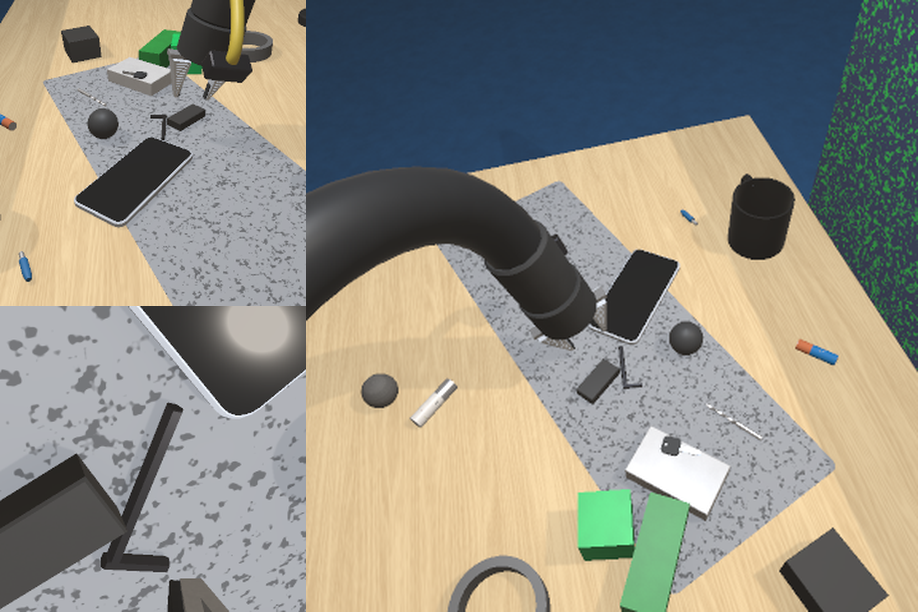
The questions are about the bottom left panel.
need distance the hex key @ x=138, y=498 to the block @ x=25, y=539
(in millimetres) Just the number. 37
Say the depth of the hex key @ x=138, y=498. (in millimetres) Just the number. 158
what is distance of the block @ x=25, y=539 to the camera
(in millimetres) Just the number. 141
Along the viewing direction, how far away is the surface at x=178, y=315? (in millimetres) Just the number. 125
